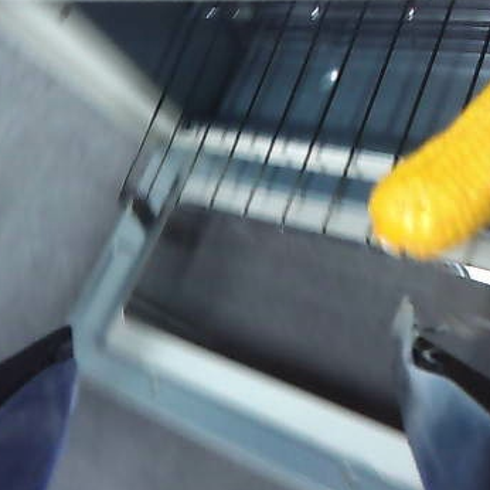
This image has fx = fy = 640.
the corn at <452, 186> lateral side ... Right
